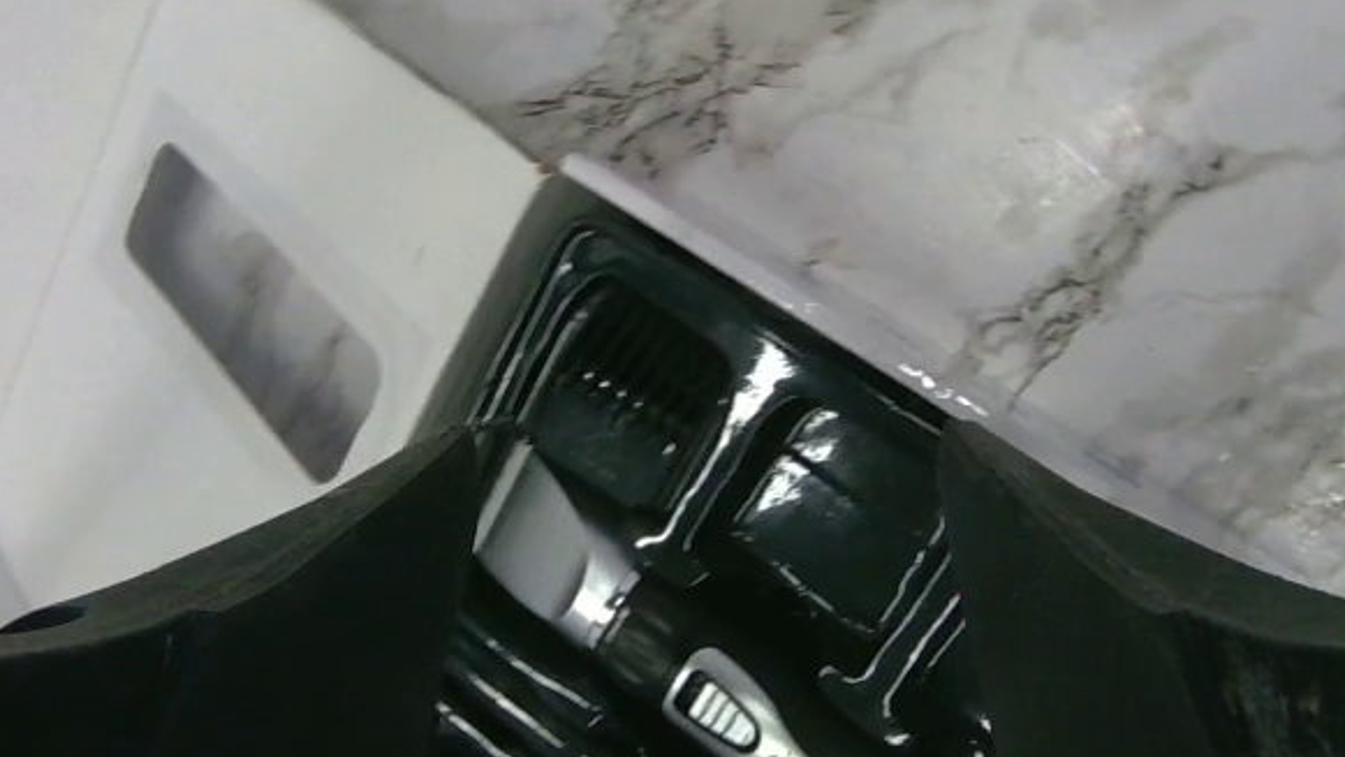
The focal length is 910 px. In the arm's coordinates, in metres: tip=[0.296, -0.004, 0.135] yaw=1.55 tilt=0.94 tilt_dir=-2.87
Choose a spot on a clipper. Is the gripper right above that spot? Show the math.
Clipper: pixel (693, 681)
Spot straight below the gripper: (823, 415)
Error right in the picture ≈ -0.036 m
Error up in the picture ≈ -0.067 m
Picture right, in the arm's axes = (cos(yaw), sin(yaw)) = (cos(1.55), sin(1.55)) = (0.021, 1.000)
Picture up, in the arm's axes = (-sin(yaw), cos(yaw)) = (-1.000, 0.021)
Move = error right × picture right + error up × picture up = -0.036 × (0.021, 1.000) + (-0.067) × (-1.000, 0.021) = (0.066, -0.037) m
Target = tip + move = (0.296, -0.004) + (0.066, -0.037) = (0.362, -0.041) m
Distance to move = √(0.066² + (-0.037)²) = 0.076 m
Lined up (within 0.02 m)? 0.076 ≥ 0.02, so no
